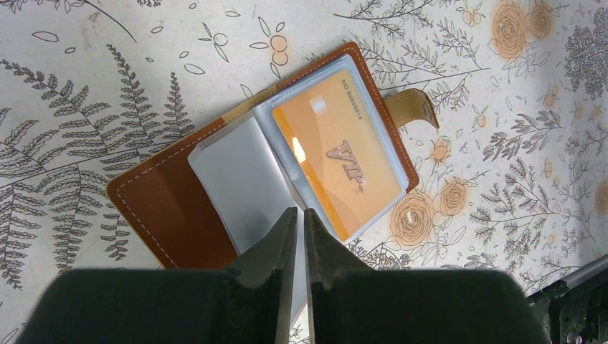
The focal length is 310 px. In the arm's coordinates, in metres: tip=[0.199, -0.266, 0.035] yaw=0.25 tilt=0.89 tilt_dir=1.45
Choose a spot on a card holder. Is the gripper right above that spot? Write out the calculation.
Card holder: pixel (157, 193)
Spot straight below the gripper: (279, 204)
Gap right in the picture ≈ -0.063 m
Gap up in the picture ≈ 0.012 m
Picture right, in the arm's axes = (cos(yaw), sin(yaw)) = (cos(0.25), sin(0.25)) = (0.969, 0.247)
Picture up, in the arm's axes = (-sin(yaw), cos(yaw)) = (-0.247, 0.969)
Move = gap right · picture right + gap up · picture up = -0.063 · (0.969, 0.247) + 0.012 · (-0.247, 0.969) = (-0.064, -0.004) m
New position = tip + move = (0.199, -0.266) + (-0.064, -0.004) = (0.135, -0.270) m
Length of the move = √((-0.064)² + (-0.004)²) = 0.064 m
Lined up (within 0.02 m)? 0.064 ≥ 0.02, so no
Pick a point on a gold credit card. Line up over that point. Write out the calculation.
Gold credit card: pixel (325, 125)
Spot straight below the gripper: (279, 204)
Gap right in the picture ≈ 0.022 m
Gap up in the picture ≈ 0.044 m
Picture right, in the arm's axes = (cos(yaw), sin(yaw)) = (cos(0.25), sin(0.25)) = (0.969, 0.247)
Picture up, in the arm's axes = (-sin(yaw), cos(yaw)) = (-0.247, 0.969)
Move = gap right · picture right + gap up · picture up = 0.022 · (0.969, 0.247) + 0.044 · (-0.247, 0.969) = (0.010, 0.048) m
New position = tip + move = (0.199, -0.266) + (0.010, 0.048) = (0.209, -0.218) m
Length of the move = √(0.010² + 0.048²) = 0.049 m
Already lined up (within 0.02 m)? 0.049 ≥ 0.02, so no
